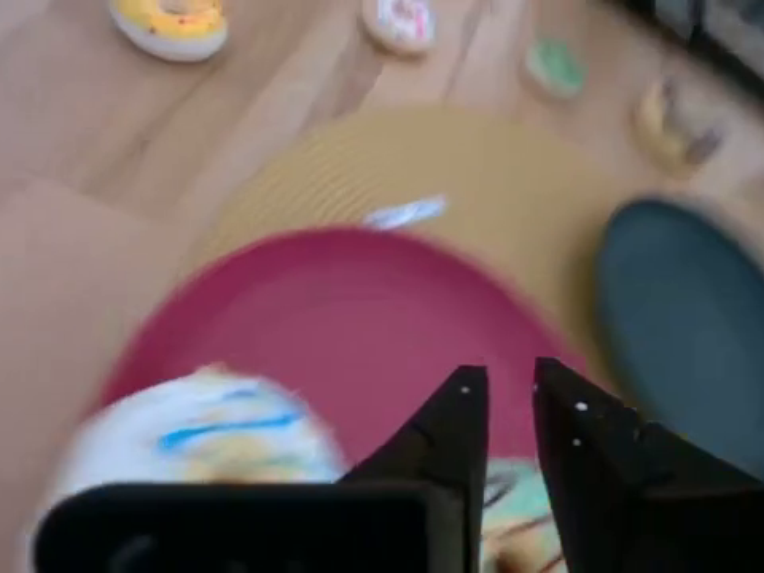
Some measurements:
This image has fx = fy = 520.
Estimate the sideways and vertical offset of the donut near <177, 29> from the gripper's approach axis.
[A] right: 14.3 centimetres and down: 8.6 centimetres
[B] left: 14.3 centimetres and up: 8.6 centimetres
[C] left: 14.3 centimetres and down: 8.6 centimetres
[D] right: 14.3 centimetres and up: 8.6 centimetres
B
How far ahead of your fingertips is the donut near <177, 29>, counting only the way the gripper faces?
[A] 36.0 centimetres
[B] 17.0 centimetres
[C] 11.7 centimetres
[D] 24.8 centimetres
B
